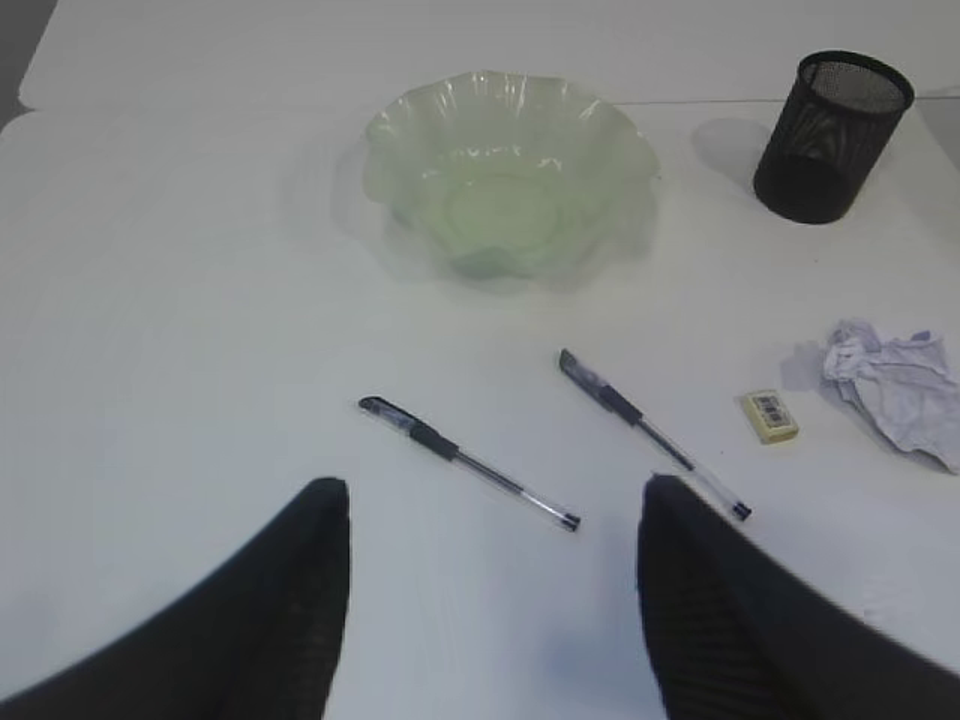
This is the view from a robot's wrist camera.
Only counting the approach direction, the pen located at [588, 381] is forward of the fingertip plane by 13.1 in.
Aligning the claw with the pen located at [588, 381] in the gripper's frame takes 2.6 in to the right and 4.9 in down.
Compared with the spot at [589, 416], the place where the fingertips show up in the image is lower.
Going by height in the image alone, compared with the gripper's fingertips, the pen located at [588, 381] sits higher.
